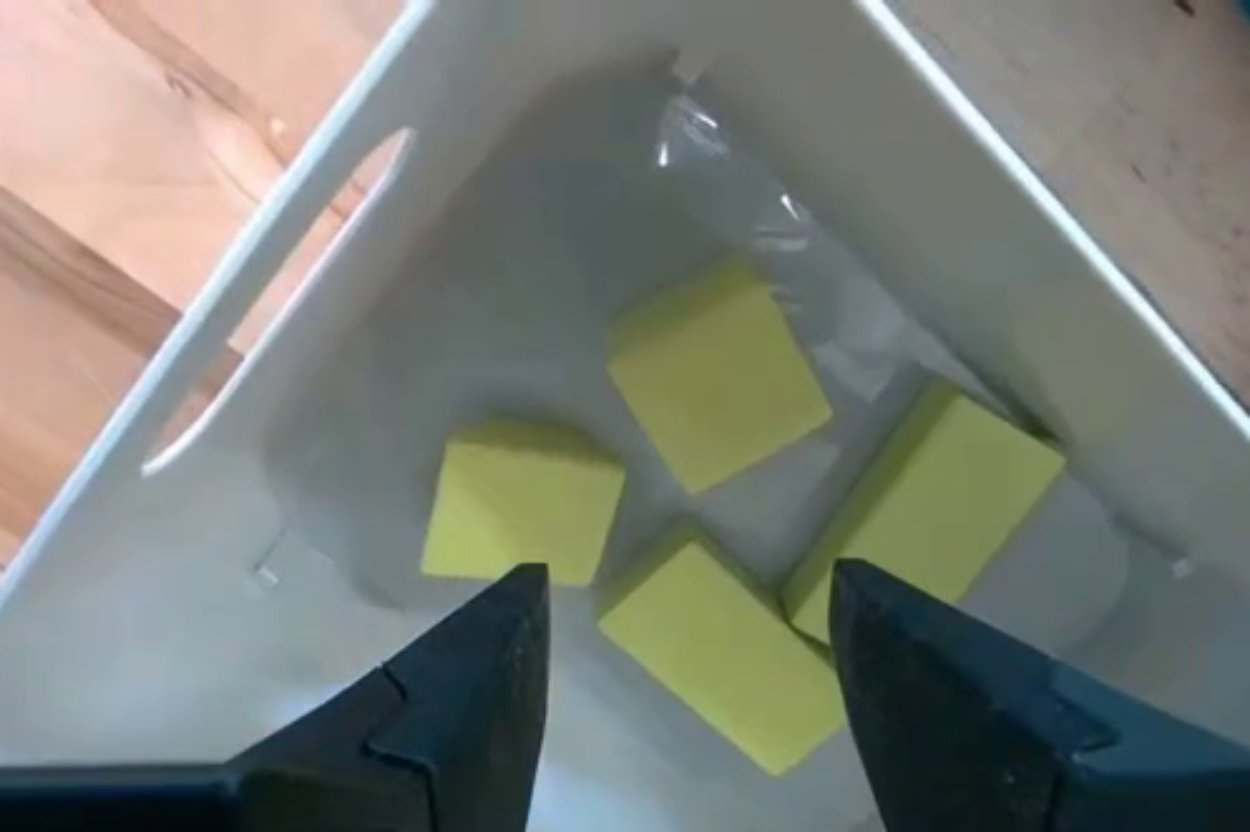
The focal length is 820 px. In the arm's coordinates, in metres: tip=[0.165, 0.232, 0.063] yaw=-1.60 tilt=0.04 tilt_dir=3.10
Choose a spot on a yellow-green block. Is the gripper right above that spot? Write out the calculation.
Yellow-green block: at (710, 368)
Spot straight below the gripper: (679, 451)
Offset right in the picture ≈ 0.006 m
Offset up in the picture ≈ 0.015 m
Picture right, in the arm's axes = (cos(yaw), sin(yaw)) = (cos(-1.60), sin(-1.60)) = (-0.029, -1.000)
Picture up, in the arm's axes = (-sin(yaw), cos(yaw)) = (1.000, -0.029)
Move = offset right × picture right + offset up × picture up = 0.006 × (-0.029, -1.000) + 0.015 × (1.000, -0.029) = (0.015, -0.006) m
New position = tip + move = (0.165, 0.232) + (0.015, -0.006) = (0.180, 0.226) m
Distance to move = √(0.015² + (-0.006)²) = 0.016 m
Lined up (within 0.02 m)? 0.016 < 0.02, so yes
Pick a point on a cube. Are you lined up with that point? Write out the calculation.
Cube: at (531, 478)
Spot straight below the gripper: (679, 451)
Offset right in the picture ≈ -0.029 m
Offset up in the picture ≈ -0.009 m
Picture right, in the arm's axes = (cos(yaw), sin(yaw)) = (cos(-1.60), sin(-1.60)) = (-0.029, -1.000)
Picture up, in the arm's axes = (-sin(yaw), cos(yaw)) = (1.000, -0.029)
Move = offset right × picture right + offset up × picture up = -0.029 × (-0.029, -1.000) + (-0.009) × (1.000, -0.029) = (-0.008, 0.029) m
New position = tip + move = (0.165, 0.232) + (-0.008, 0.029) = (0.157, 0.261) m
Distance to move = √((-0.008)² + 0.029²) = 0.030 m
Lined up (within 0.02 m)? 0.030 ≥ 0.02, so no
